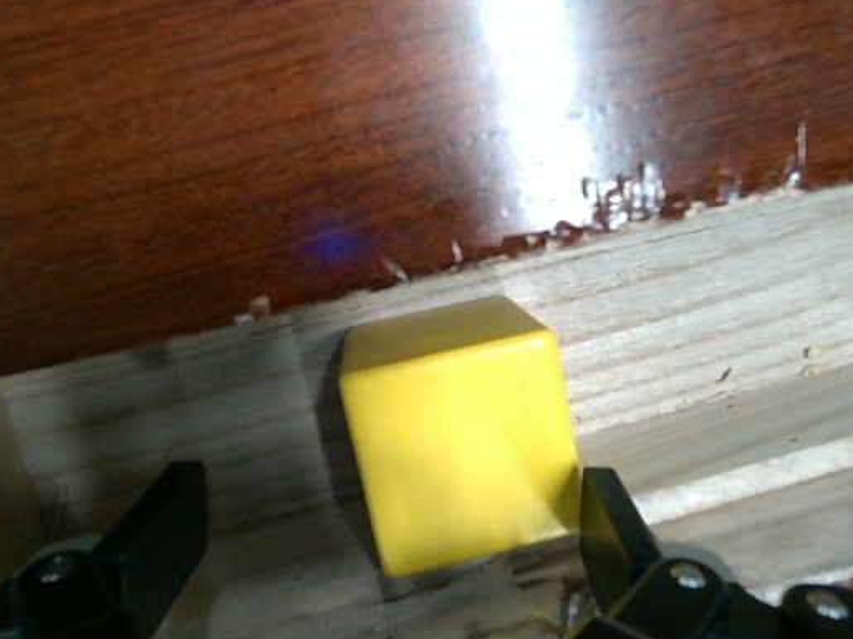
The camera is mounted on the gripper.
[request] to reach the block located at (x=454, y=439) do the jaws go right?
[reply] Yes.
